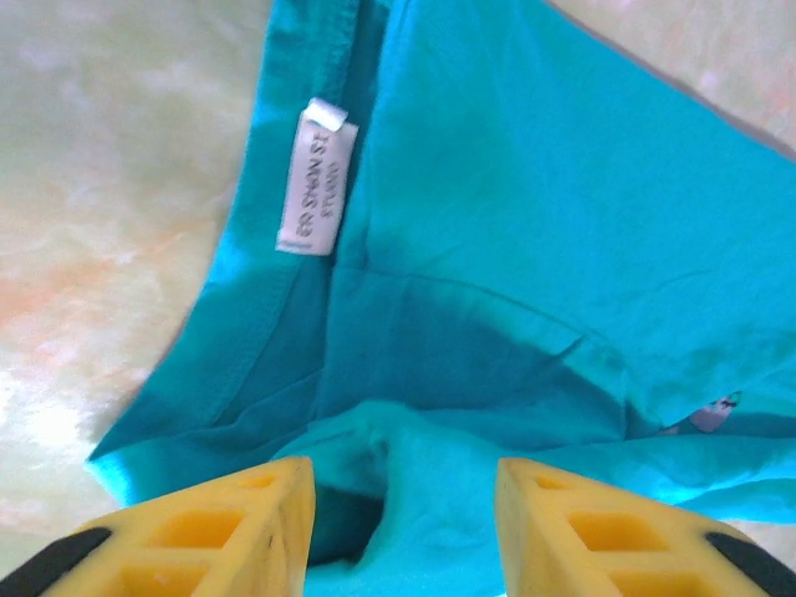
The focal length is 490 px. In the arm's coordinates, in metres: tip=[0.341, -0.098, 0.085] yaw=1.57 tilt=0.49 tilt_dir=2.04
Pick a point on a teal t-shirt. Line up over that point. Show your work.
Teal t-shirt: at (560, 273)
Spot straight below the gripper: (311, 331)
Offset right in the image ≈ 0.101 m
Offset up in the image ≈ 0.010 m
Image right, in the arm's axes = (cos(yaw), sin(yaw)) = (cos(1.57), sin(1.57)) = (0.001, 1.000)
Image up, in the arm's axes = (-sin(yaw), cos(yaw)) = (-1.000, 0.001)
Move = offset right × image right + offset up × image up = 0.101 × (0.001, 1.000) + 0.010 × (-1.000, 0.001) = (-0.010, 0.101) m
Goal = tip + move = (0.341, -0.098) + (-0.010, 0.101) = (0.331, 0.003) m
Length of the move = √((-0.010)² + 0.101²) = 0.101 m
Lined up before moving (within 0.02 m)? 0.101 ≥ 0.02, so no
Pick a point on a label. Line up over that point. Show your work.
Label: at (325, 136)
Spot straight below the gripper: (311, 331)
Offset right in the image ≈ 0.006 m
Offset up in the image ≈ 0.060 m
Image right, in the arm's axes = (cos(yaw), sin(yaw)) = (cos(1.57), sin(1.57)) = (0.001, 1.000)
Image up, in the arm's axes = (-sin(yaw), cos(yaw)) = (-1.000, 0.001)
Move = offset right × image right + offset up × image up = 0.006 × (0.001, 1.000) + 0.060 × (-1.000, 0.001) = (-0.060, 0.006) m
Goal = tip + move = (0.341, -0.098) + (-0.060, 0.006) = (0.281, -0.092) m
Length of the move = √((-0.060)² + 0.006²) = 0.060 m
Lined up before moving (within 0.02 m)? 0.060 ≥ 0.02, so no
